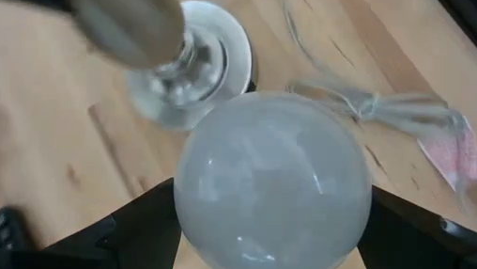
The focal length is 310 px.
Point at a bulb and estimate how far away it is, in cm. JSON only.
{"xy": [272, 195], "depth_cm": 7.5}
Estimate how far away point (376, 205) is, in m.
0.084
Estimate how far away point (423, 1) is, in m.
0.282
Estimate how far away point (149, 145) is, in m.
0.327
